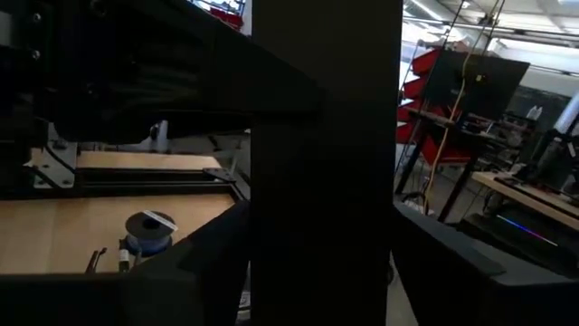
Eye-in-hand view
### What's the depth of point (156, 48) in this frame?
10.4 centimeters

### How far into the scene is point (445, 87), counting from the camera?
210.4 centimeters

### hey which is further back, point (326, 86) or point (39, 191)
Point (39, 191)

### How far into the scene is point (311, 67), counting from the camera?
10.0 centimeters

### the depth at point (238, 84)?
9.5 centimeters

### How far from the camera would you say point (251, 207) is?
10.1 centimeters

